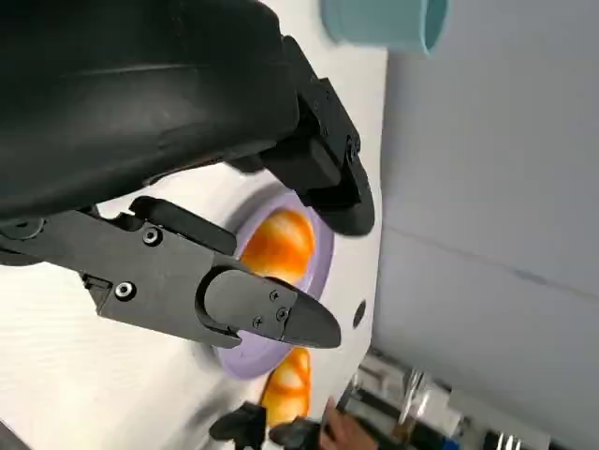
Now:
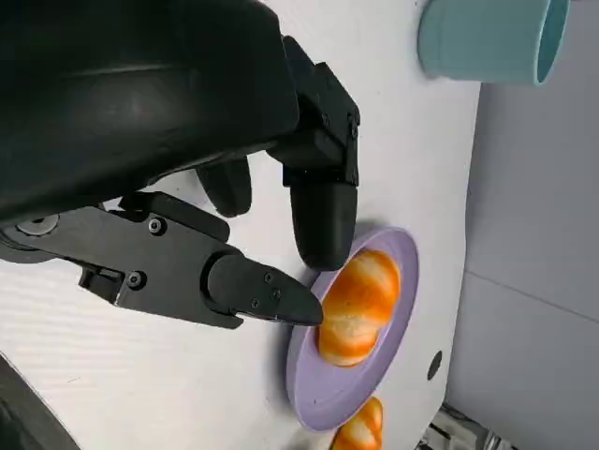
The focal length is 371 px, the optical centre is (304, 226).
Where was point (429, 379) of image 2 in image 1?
[354, 327]
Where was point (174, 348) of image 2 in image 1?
[89, 315]
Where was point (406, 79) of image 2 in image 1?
[312, 42]
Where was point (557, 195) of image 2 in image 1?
[457, 152]
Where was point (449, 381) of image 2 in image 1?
[374, 326]
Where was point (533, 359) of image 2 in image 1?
[442, 299]
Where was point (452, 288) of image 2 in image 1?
[372, 242]
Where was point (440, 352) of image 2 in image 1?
[364, 300]
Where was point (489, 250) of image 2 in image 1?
[403, 205]
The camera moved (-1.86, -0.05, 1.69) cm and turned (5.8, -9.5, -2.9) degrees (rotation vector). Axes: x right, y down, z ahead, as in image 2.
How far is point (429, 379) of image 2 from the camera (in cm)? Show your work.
In image 1: (354, 327)
Lens distortion: small
Corrected for the turn = (354, 327) rotated by (-5.8, 9.5, 2.9) degrees = (415, 378)
Shift in x = 415 − 429 = -14 px
Pixels from centre = 415 − 304 = 111 px
Depth = (focal length × move right − pixels from centre × move ahead) / shift = (371 × (-1.86) − 111 × 1.69) / (-14) = (-690.06 − 187.59) / (-14) = -877.65 / (-14) = 62.7 cm
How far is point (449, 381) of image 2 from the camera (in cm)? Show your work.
In image 1: (374, 326)
Lens distortion: small
Corrected for the turn = (374, 326) rotated by (-5.8, 9.5, 2.9) degrees = (437, 379)
Shift in x = 437 − 449 = -12 px
Pixels from centre = 437 − 304 = 133 px
Depth = (focal length × move right − pixels from centre × move ahead) / shift = (371 × (-1.86) − 133 × 1.69) / (-12) = (-690.06 − 224.77) / (-12) = -914.83 / (-12) = 76.2 cm
